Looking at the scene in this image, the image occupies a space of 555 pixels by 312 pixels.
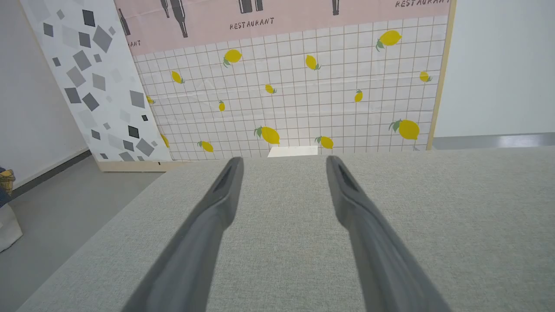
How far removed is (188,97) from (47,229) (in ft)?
2.958

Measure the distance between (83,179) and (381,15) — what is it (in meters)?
1.850

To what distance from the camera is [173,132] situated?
1.103m

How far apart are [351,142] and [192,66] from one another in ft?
2.566

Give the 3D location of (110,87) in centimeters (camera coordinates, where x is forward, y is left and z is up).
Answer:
(103.5, 82.5, 30.6)

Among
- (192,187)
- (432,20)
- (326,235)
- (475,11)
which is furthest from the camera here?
(475,11)

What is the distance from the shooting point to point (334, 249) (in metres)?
0.232

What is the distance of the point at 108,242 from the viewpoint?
303 mm

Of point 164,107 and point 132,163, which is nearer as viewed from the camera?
point 164,107

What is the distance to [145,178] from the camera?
1229 millimetres

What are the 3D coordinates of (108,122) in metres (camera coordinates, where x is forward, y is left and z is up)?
(1.148, 0.924, 0.142)

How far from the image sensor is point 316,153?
0.939 m

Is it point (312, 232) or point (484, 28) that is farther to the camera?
point (484, 28)

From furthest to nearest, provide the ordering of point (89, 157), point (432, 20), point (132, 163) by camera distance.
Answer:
point (89, 157), point (132, 163), point (432, 20)

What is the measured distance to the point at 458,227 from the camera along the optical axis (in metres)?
0.236

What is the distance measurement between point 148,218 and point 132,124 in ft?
3.272

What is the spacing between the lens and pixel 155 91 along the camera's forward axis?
1.006 meters

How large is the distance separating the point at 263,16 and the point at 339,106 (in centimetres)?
46.1

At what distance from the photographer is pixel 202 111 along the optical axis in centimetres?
101.5

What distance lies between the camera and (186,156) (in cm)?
116.2

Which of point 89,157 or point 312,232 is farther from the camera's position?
point 89,157

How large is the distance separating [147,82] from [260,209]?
0.985 metres

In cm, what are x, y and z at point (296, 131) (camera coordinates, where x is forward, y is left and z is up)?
(98.4, -9.5, 7.7)
